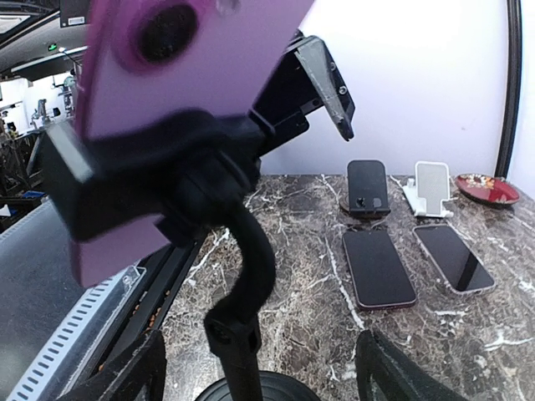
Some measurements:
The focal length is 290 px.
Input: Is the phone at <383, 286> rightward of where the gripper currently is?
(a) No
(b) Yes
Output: b
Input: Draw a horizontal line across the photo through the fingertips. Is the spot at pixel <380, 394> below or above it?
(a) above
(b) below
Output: b
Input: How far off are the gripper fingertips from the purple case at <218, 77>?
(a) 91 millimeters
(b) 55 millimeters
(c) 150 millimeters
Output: a
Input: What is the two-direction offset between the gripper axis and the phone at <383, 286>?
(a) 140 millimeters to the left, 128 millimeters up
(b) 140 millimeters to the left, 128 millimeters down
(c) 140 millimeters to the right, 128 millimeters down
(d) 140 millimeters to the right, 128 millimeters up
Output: c
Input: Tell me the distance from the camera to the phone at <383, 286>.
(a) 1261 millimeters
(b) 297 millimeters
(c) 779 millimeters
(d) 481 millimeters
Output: b
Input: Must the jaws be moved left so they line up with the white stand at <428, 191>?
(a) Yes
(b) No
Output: b
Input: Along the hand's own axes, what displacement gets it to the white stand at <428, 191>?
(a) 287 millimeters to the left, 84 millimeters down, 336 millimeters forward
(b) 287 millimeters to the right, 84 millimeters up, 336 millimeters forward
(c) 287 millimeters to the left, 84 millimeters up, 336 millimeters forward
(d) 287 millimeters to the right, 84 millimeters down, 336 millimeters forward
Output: d
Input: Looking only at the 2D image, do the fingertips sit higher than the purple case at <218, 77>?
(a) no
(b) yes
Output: a
